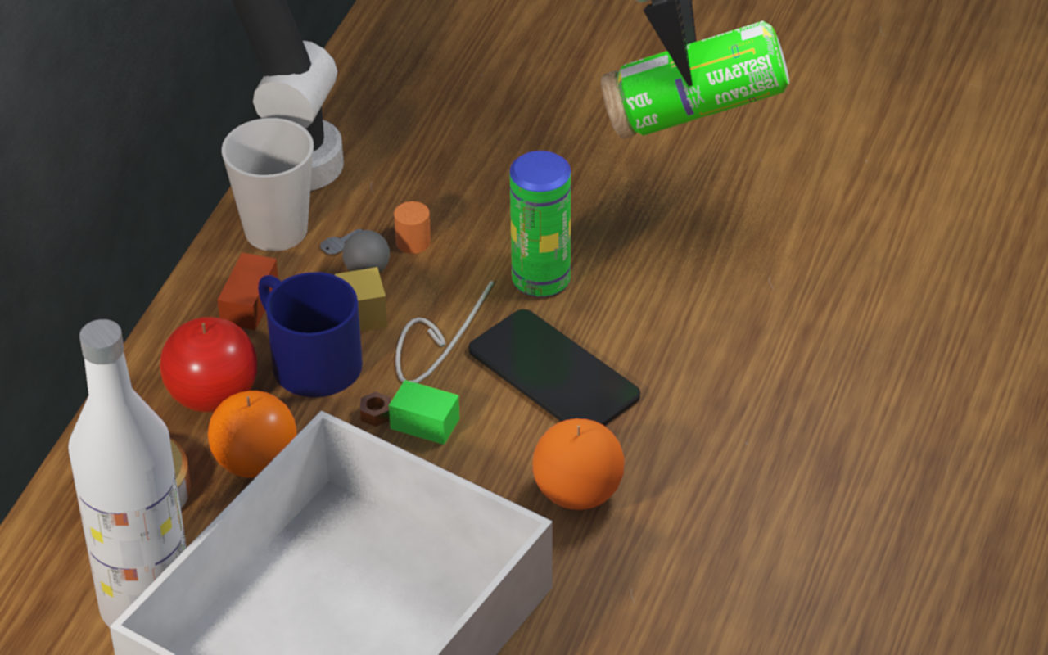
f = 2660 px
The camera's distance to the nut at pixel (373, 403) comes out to 2.29 metres.
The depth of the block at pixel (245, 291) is 2.36 metres.
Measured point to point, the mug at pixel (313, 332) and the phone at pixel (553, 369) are 0.22 metres apart.
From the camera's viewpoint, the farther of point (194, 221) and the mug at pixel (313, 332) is point (194, 221).
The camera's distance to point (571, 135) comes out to 2.56 metres.
